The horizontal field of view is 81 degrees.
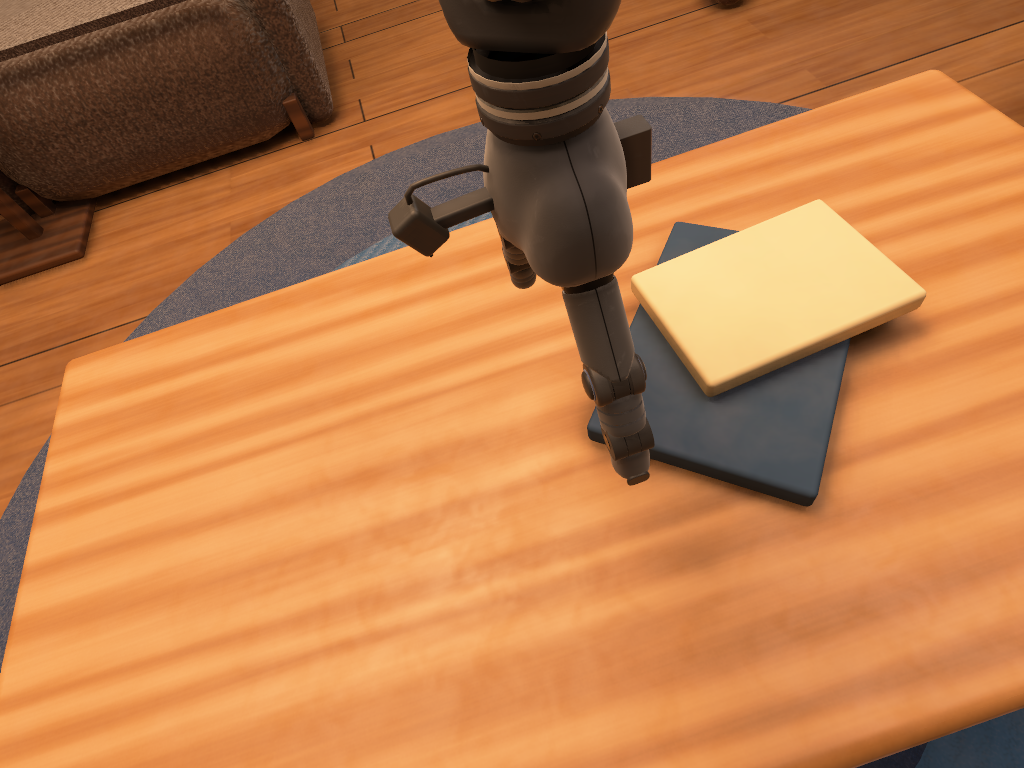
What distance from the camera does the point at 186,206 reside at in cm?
164.1

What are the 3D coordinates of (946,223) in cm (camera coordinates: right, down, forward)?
(42.1, -15.6, 57.9)

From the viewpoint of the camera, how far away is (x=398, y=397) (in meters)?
0.580

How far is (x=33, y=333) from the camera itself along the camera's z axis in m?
1.452

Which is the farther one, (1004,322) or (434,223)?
(1004,322)

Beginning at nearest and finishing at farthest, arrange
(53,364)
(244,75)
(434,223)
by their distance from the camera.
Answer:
(434,223) < (53,364) < (244,75)

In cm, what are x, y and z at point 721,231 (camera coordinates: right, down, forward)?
(20.8, -15.1, 59.3)

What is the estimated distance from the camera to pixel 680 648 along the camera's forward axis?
415 mm

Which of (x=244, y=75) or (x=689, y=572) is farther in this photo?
(x=244, y=75)

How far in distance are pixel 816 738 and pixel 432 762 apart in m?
0.248

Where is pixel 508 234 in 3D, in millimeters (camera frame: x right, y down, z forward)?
(-2, -76, 303)

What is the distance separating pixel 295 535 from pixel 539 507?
214 mm

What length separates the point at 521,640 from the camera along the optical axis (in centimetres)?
43.7

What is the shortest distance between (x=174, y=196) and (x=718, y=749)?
6.079ft

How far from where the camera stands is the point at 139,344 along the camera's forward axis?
0.689 meters

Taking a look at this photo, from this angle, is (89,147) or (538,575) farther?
(89,147)

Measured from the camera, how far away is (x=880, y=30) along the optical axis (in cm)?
152.4

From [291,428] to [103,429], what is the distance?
21.7cm

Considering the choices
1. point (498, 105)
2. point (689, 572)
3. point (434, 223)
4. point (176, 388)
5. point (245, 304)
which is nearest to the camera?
point (498, 105)

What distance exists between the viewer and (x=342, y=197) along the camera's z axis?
60.15 inches

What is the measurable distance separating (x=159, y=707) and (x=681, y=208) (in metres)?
0.663

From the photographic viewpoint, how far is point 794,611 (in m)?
0.416

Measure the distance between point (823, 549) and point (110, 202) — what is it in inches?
78.61
